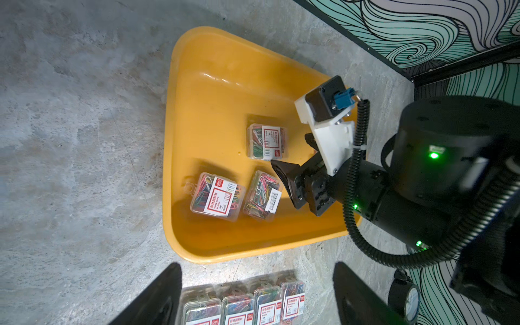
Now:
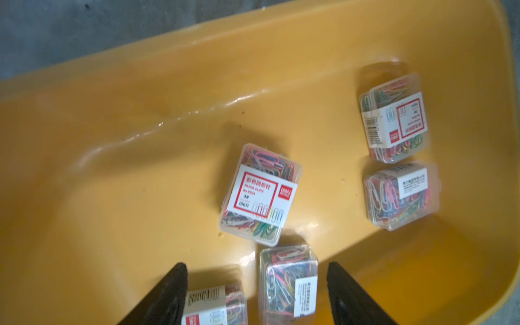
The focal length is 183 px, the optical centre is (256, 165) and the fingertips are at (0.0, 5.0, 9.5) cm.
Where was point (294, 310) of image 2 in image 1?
[265, 207]
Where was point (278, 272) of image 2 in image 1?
[265, 181]
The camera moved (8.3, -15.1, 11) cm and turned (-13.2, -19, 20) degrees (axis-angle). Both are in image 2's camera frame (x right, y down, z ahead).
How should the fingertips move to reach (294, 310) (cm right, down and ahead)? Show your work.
Match in image 1: (265, 207)
Lens distortion: small
Without the rotation = (265, 207) rotated by (13.2, 19, -20) degrees = (335, 149)
Parallax in y = 149 - 310 = -161 px
Pixels from centre = 149 - 165 = -16 px
Depth = (focal length × move down - pixels from centre × move ahead) / parallax = (183 × (-15.1) - (-16) × 11) / (-161) = (-2763.3 - (-176)) / (-161) = -2587.3 / (-161) = 16.1 cm
Right of the camera ≈ 3.3 cm
Down from the camera ≈ 12.0 cm
Offset = (right, down, depth) - fingertips = (3.3, 12.0, 16.1) - (0.0, 5.0, 9.5) = (3.3, 7.0, 6.6) cm
Between the fingers? no
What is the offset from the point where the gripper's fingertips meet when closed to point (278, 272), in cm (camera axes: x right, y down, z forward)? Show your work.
Match in image 1: (265, 181)
Lens distortion: small
Without the rotation = (265, 181) rotated by (13.2, 19, -20) degrees = (326, 123)
Parallax in y = 123 - 272 = -149 px
Pixels from centre = 123 - 165 = -42 px
Depth = (focal length × move down - pixels from centre × move ahead) / parallax = (183 × (-15.1) - (-42) × 11) / (-149) = (-2763.3 - (-462)) / (-149) = -2301.3 / (-149) = 15.4 cm
Right of the camera ≈ 1.9 cm
Down from the camera ≈ 8.4 cm
Offset = (right, down, depth) - fingertips = (1.9, 8.4, 15.4) - (0.0, 5.0, 9.5) = (1.9, 3.4, 5.9) cm
Between the fingers? no
